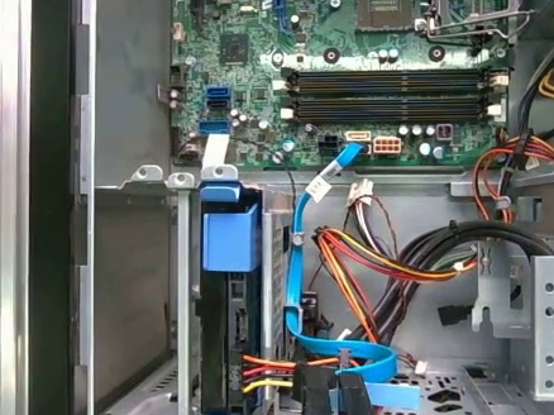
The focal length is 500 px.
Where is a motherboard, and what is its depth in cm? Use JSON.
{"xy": [340, 17], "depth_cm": 36.2}
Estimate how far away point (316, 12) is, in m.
0.364
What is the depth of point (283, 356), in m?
0.286
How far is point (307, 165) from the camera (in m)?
0.364
